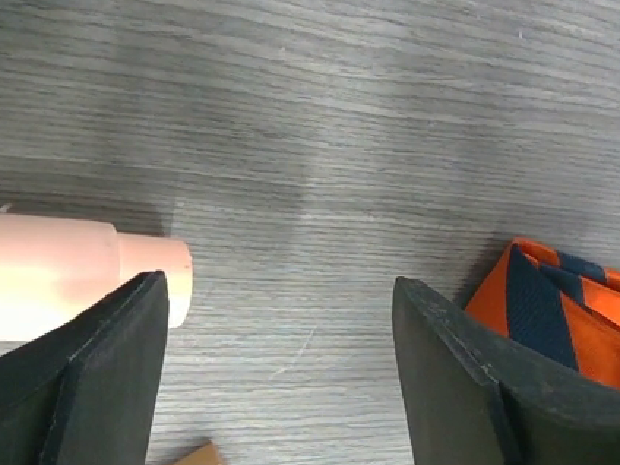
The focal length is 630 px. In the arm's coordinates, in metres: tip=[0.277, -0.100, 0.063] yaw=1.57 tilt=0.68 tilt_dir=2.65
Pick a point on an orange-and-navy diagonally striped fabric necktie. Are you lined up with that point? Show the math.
Orange-and-navy diagonally striped fabric necktie: pixel (600, 329)
Going straight down, the gripper lands at: (218, 225)
Gap right in the image: about 0.103 m
Gap up in the image: about -0.029 m
Image right, in the arm's axes = (cos(yaw), sin(yaw)) = (cos(1.57), sin(1.57)) = (0.001, 1.000)
Image up, in the arm's axes = (-sin(yaw), cos(yaw)) = (-1.000, 0.001)
Move = gap right * image right + gap up * image up = 0.103 * (0.001, 1.000) + (-0.029) * (-1.000, 0.001) = (0.029, 0.103) m
Goal = tip + move = (0.277, -0.100) + (0.029, 0.103) = (0.306, 0.003) m
Distance to move = sqrt(0.029^2 + 0.103^2) = 0.107 m
Lined up (within 0.02 m)? 0.107 >= 0.02, so no
